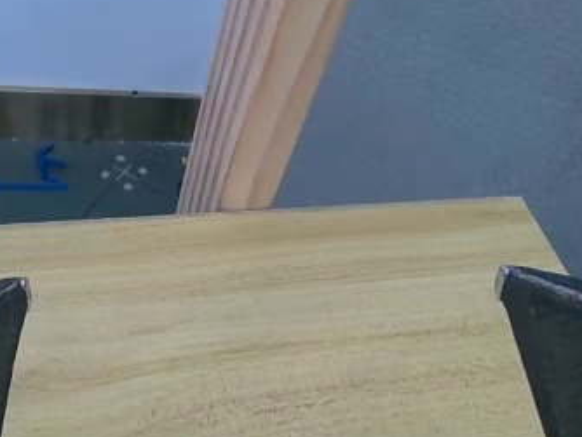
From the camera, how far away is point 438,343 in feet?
0.62

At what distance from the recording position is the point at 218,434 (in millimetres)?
155

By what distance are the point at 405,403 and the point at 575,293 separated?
9.3 centimetres

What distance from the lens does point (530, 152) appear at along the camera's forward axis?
2.272 ft

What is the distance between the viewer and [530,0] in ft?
1.75

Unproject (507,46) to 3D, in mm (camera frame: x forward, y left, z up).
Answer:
(566, -172, 138)

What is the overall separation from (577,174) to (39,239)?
0.66m

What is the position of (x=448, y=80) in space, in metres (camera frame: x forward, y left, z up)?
(0.573, -0.127, 0.112)

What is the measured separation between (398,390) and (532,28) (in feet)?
1.50

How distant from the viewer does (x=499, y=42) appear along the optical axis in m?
0.56

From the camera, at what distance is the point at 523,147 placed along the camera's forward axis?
685 mm

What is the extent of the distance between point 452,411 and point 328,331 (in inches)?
1.45

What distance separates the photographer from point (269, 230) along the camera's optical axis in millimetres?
193

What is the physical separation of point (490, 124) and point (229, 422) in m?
0.54

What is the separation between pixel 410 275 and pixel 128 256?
0.266ft

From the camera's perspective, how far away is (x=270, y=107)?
0.711 feet

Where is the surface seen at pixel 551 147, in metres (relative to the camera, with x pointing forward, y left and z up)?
(0.690, -0.250, 0.069)

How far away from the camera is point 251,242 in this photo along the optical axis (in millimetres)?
189
